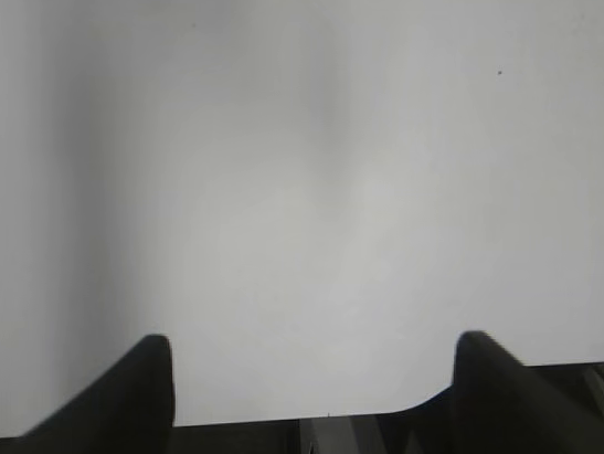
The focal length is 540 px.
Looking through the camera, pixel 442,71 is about 28.2 cm away.
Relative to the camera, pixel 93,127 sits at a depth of 28.7 cm.
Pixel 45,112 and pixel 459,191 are 22.4 cm apart.
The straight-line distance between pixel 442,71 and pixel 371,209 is 8.1 cm.
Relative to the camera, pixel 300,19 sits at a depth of 27.4 cm.
